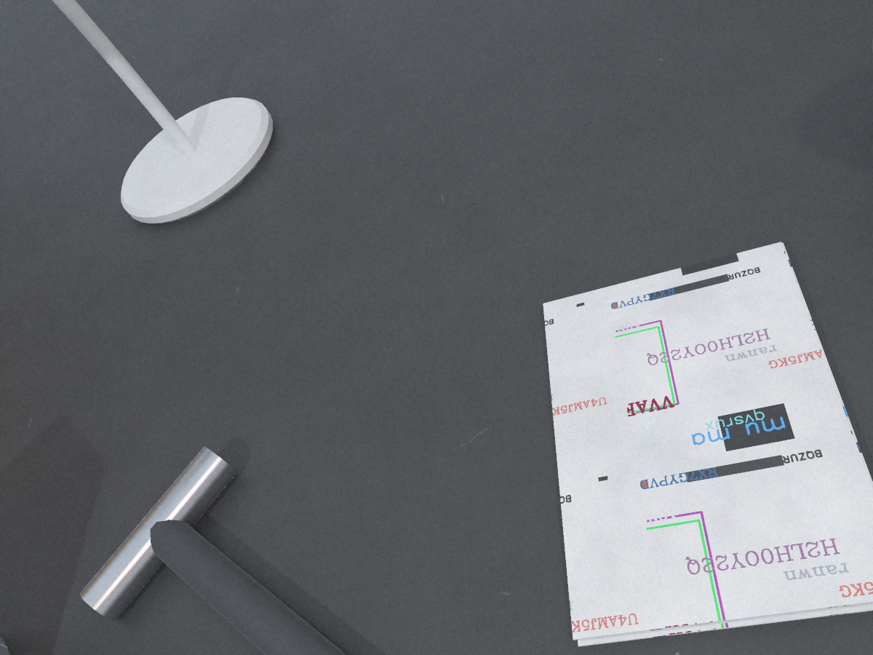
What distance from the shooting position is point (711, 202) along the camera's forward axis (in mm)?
508

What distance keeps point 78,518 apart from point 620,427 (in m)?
0.376

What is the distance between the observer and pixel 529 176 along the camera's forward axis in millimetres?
594

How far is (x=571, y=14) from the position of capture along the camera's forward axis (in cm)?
70.8

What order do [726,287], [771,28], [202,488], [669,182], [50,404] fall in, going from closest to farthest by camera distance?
[726,287], [202,488], [669,182], [771,28], [50,404]

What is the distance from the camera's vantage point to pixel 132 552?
484 mm

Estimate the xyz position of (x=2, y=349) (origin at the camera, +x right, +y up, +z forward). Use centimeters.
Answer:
(-39.4, -2.0, 73.9)

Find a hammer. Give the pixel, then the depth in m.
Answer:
(200, 567), 0.456 m

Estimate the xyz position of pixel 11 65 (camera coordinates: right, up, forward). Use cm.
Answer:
(-65.8, 40.4, 125.8)

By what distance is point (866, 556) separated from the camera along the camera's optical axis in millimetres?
338

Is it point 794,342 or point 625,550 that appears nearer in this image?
point 625,550

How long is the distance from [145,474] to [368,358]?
176 millimetres

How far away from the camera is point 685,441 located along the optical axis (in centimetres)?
40.3

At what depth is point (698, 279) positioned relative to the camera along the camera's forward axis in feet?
1.517

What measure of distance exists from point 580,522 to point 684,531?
1.97 inches

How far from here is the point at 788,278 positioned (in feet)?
1.439

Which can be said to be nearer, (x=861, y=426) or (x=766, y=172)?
(x=861, y=426)

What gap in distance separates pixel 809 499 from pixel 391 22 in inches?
25.57
